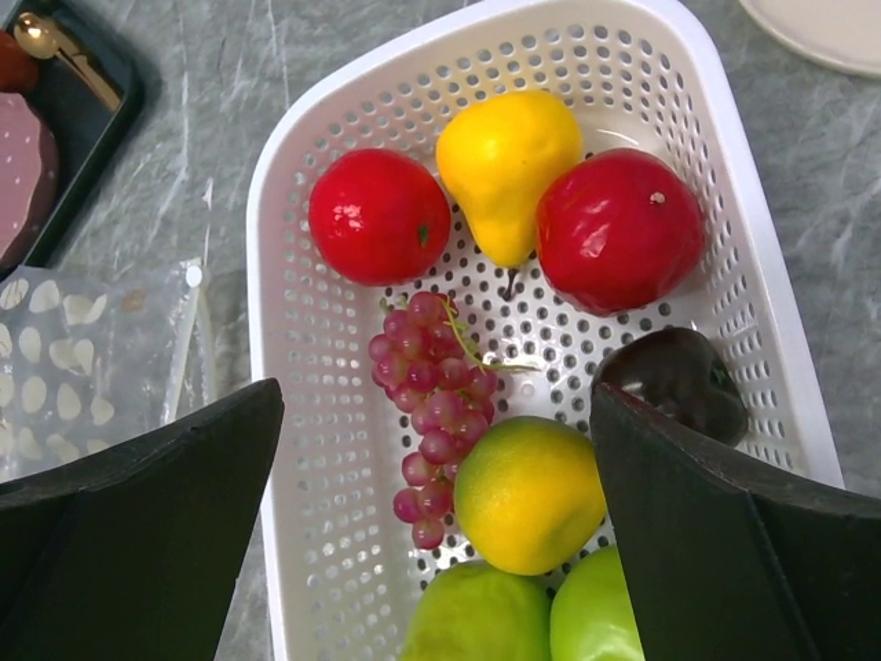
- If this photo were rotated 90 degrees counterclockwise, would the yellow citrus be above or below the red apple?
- Above
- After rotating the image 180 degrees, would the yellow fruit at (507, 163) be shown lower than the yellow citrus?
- Yes
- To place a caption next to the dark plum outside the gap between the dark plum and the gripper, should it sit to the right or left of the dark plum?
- Right
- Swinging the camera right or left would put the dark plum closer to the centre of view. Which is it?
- Right
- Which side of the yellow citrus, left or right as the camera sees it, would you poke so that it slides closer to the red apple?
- Right
